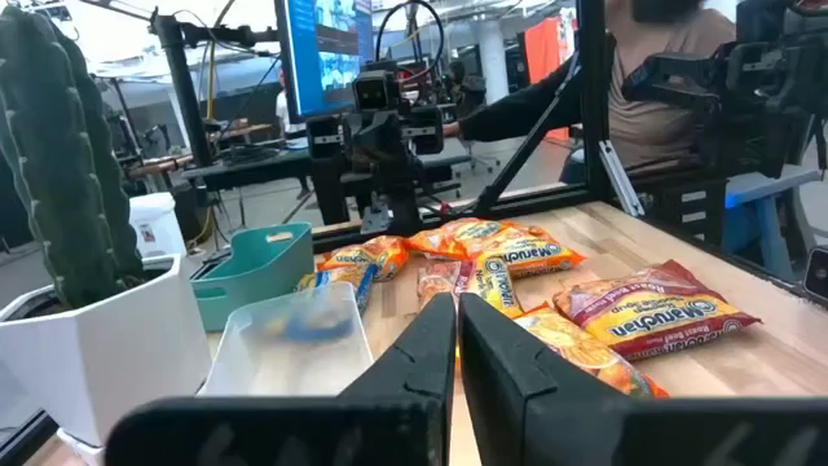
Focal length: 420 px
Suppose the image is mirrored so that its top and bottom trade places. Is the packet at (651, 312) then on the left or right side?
Right.
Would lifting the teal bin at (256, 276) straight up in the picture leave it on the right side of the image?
No.
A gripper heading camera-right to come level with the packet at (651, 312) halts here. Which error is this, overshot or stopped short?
Stopped short.
